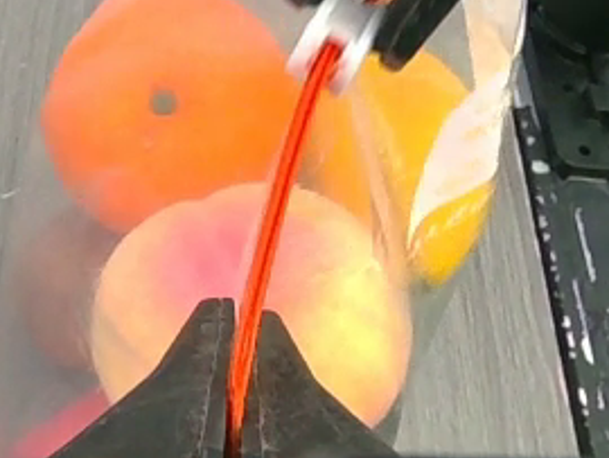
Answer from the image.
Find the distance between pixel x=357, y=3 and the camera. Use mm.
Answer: approx. 124 millimeters
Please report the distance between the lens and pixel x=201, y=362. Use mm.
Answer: approx. 112 millimeters
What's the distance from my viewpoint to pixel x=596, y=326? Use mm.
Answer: approx. 403 millimeters
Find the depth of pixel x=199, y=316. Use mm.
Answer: approx. 135 millimeters
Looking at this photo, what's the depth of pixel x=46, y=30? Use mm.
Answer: approx. 422 millimeters
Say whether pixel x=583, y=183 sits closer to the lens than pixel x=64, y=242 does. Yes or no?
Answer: no
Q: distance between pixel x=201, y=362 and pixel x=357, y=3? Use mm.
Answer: approx. 54 millimeters
